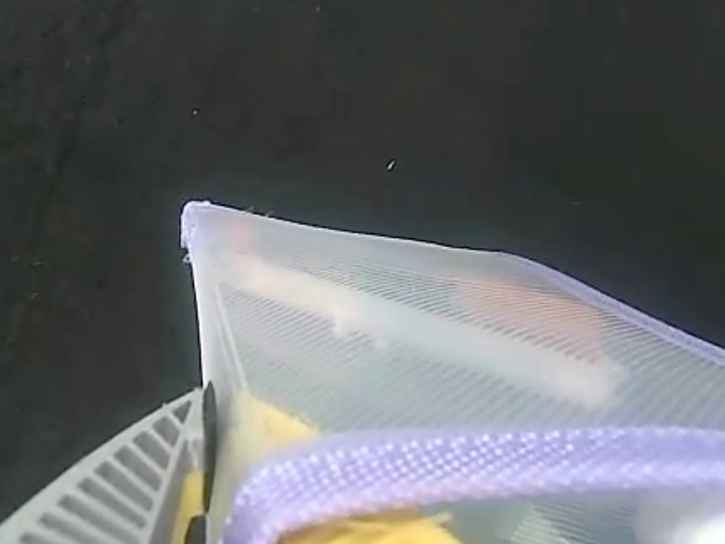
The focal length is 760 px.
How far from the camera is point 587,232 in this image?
331 millimetres

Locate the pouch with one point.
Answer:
[452, 340]

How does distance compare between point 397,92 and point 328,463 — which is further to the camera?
point 397,92

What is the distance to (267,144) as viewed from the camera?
0.309m

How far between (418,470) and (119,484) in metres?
0.043

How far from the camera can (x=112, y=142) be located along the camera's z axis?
0.980 ft

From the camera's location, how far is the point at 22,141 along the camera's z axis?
293 mm

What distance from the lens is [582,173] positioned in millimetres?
334

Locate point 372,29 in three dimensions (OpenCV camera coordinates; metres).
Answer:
(0.004, -0.101, 0.323)

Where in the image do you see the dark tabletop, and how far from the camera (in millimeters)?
[31,63], 298 millimeters

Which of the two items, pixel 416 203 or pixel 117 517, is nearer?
pixel 117 517

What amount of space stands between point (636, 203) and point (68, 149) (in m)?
0.237

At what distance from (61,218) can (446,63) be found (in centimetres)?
17.0

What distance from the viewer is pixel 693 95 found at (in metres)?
0.348

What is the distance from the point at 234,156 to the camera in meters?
0.307

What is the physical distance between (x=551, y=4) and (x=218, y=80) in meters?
0.148

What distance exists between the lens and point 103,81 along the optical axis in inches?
11.87

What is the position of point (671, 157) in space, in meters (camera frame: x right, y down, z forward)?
(0.133, -0.049, 0.343)
